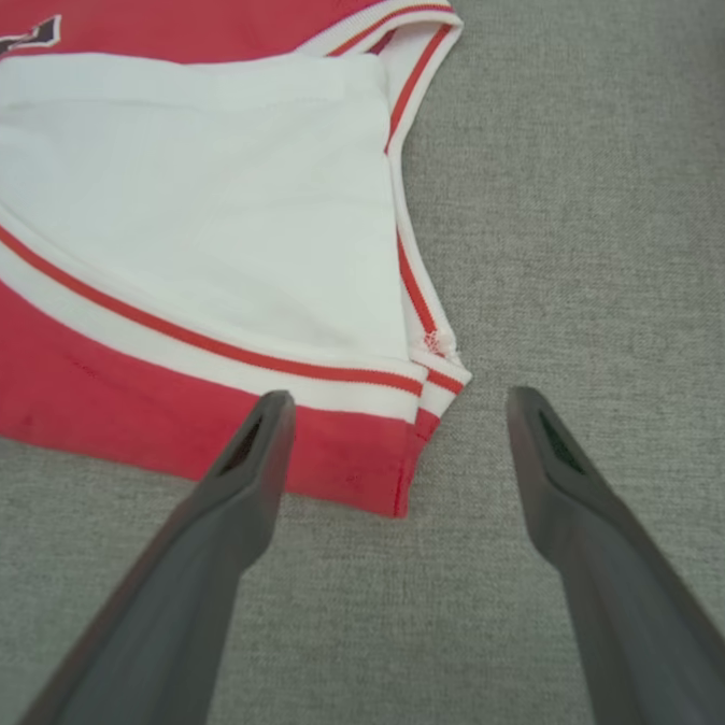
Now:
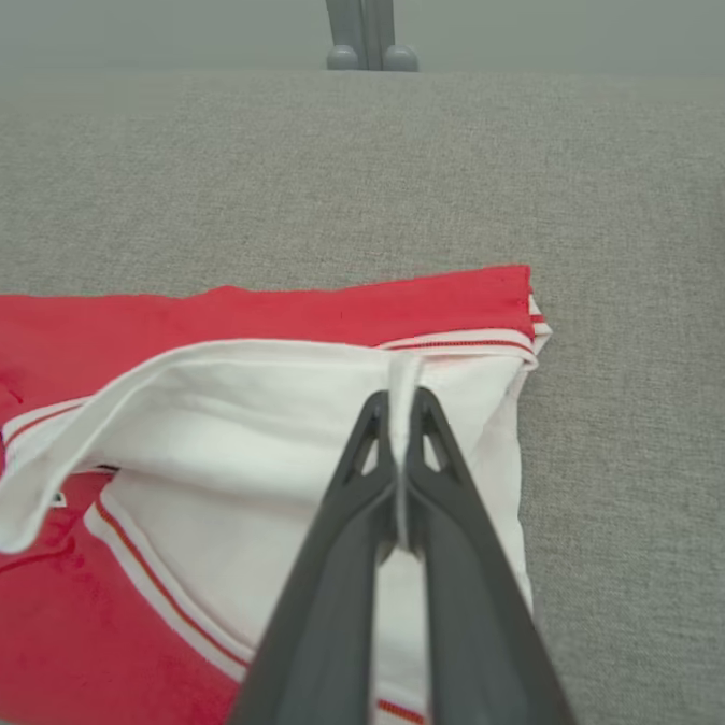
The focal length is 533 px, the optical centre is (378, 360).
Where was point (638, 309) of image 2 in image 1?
[579, 130]
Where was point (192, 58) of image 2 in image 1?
out of view
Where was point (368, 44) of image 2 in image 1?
out of view
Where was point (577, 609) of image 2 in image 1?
[511, 468]
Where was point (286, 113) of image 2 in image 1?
out of view
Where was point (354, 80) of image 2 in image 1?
out of view
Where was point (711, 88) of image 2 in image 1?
out of view
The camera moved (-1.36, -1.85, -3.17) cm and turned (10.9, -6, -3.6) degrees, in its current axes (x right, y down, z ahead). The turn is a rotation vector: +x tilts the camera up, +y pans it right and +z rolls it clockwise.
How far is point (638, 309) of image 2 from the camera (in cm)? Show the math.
In image 1: (579, 130)
Lens distortion: small
Corrected for the turn = (579, 130) rotated by (-10.9, 6, 3.6) degrees = (642, 249)
Parallax in y = 249 - 309 = -60 px
Pixels from centre = 249 - 360 = -111 px
Depth = (focal length × move down - pixels from centre × move ahead) / parallax = (533 × (-1.85) - (-111) × (-3.17)) / (-60) = (-986.05 - 351.87) / (-60) = -1337.92 / (-60) = 22.3 cm
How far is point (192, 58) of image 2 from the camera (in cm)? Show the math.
In image 1: out of view, so can't triangulate
Depth by eye ≈ 67.0 cm
